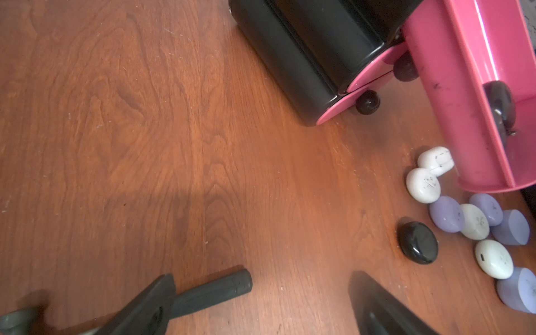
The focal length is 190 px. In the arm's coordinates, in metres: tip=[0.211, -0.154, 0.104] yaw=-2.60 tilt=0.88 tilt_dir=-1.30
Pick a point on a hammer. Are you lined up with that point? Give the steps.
Hammer: at (211, 292)
Spot straight below the gripper: (233, 263)
Offset right in the picture ≈ -0.020 m
Offset up in the picture ≈ -0.020 m
Picture right, in the arm's axes = (cos(yaw), sin(yaw)) = (cos(-2.60), sin(-2.60)) = (-0.857, -0.516)
Picture up, in the arm's axes = (-sin(yaw), cos(yaw)) = (0.516, -0.857)
Move = offset right × picture right + offset up × picture up = -0.020 × (-0.857, -0.516) + (-0.020) × (0.516, -0.857) = (0.007, 0.027) m
Goal = tip + move = (0.211, -0.154) + (0.007, 0.027) = (0.218, -0.127) m
Distance to move = √(0.007² + 0.027²) = 0.028 m
Lined up (within 0.02 m)? 0.028 ≥ 0.02, so no
